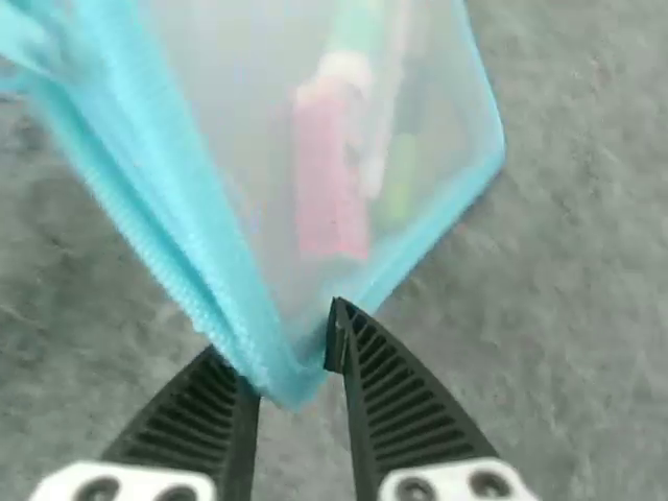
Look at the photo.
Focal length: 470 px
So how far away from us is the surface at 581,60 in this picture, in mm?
250
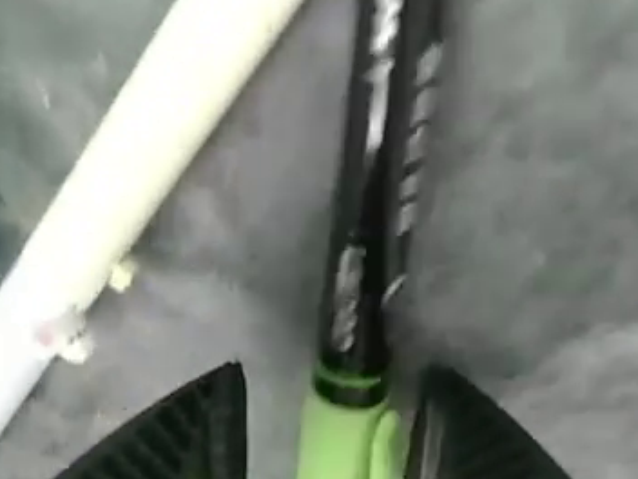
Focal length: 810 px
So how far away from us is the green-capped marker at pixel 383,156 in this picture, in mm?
108
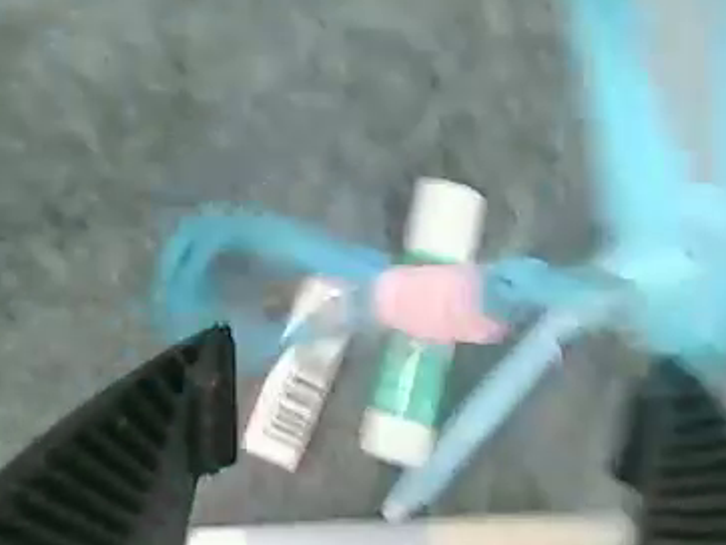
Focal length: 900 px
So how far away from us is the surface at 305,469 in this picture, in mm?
269
